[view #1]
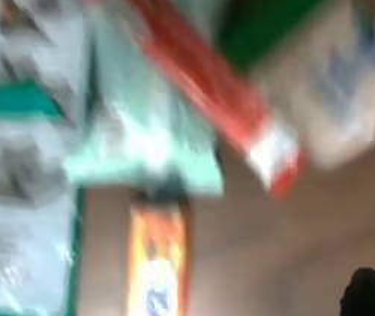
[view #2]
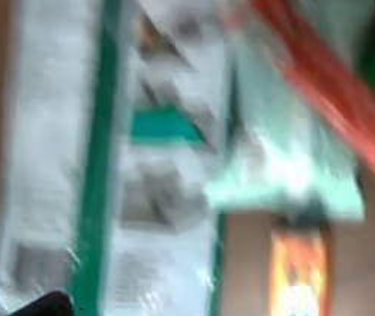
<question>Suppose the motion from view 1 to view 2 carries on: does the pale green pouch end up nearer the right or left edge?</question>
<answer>right</answer>
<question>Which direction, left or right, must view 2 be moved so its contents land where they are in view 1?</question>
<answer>left</answer>
